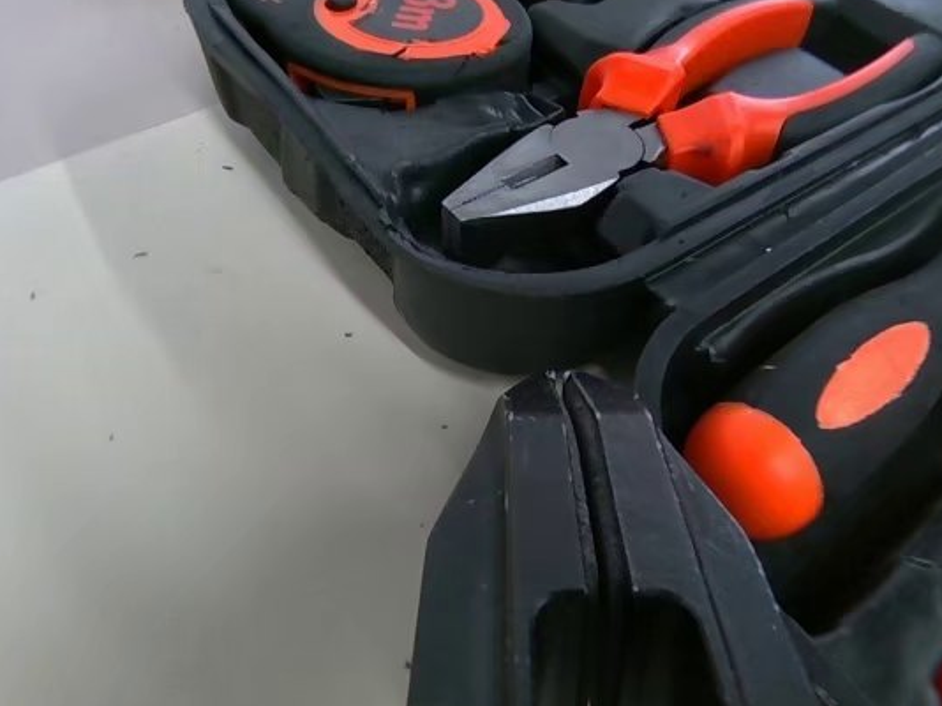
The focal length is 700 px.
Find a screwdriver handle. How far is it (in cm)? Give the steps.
Position in the image: (822, 413)
Endpoints: (820, 320), (914, 428)
Apparent size = sqrt((914 - 820)^2 + (428 - 320)^2) = 143 px
True size: about 2.1 cm
Distance from the camera = focal length * true size / apparent size = 700 * 2.1 / 143 = 10.3 cm
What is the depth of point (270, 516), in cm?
11.0
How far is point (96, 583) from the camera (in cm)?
10.2
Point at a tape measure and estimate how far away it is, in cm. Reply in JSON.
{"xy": [403, 18], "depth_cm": 15.1}
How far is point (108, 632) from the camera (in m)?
0.10
